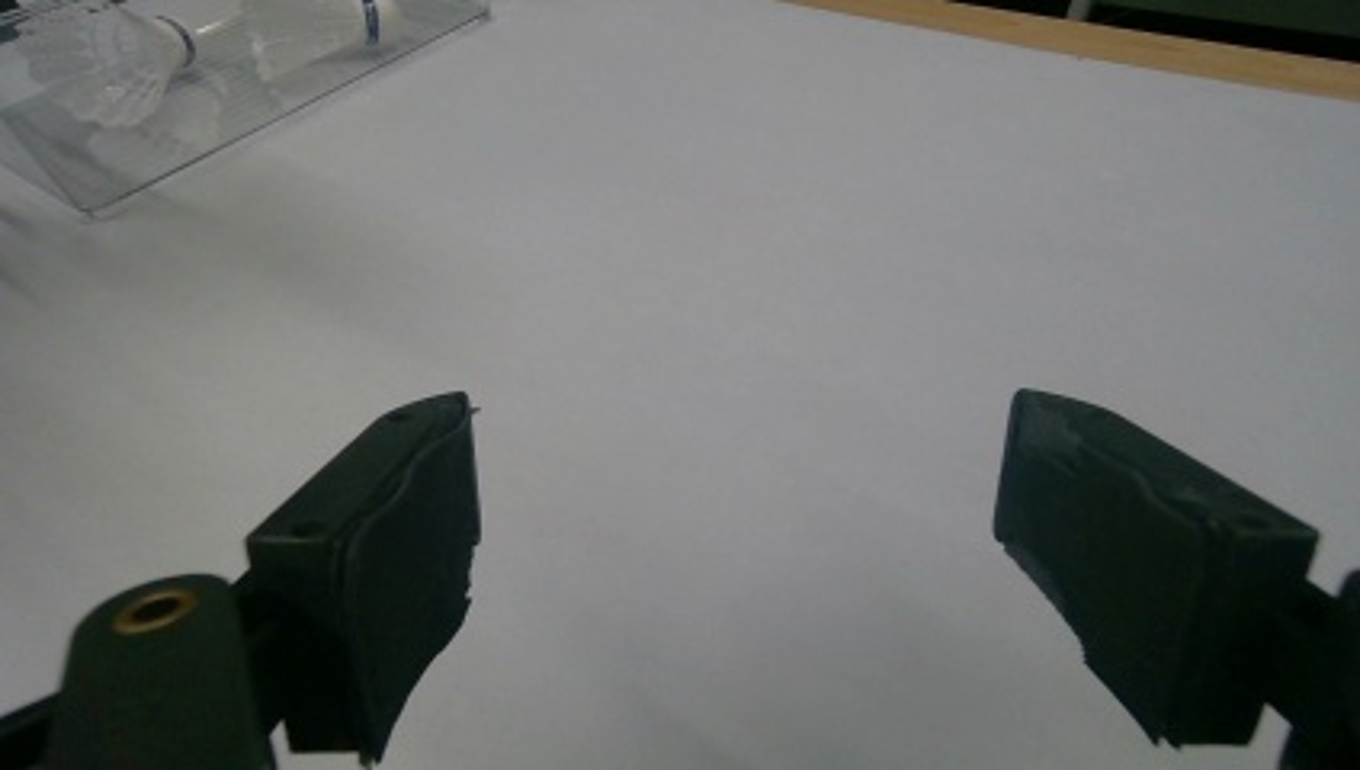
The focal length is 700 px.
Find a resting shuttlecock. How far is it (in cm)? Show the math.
Pixel: (303, 30)
Edges: (251, 41), (389, 41)
Span in the image = 389 − 251 = 138 px
Physical span ≈ 7.3 cm
Depth = focal length × physical span ÷ span in the image = 700 × 7.3 ÷ 138 = 37.0 cm
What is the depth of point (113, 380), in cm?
23.2
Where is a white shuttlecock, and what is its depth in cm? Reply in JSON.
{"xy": [117, 88], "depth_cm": 36.9}
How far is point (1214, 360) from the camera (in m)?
0.212
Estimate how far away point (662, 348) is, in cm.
22.6
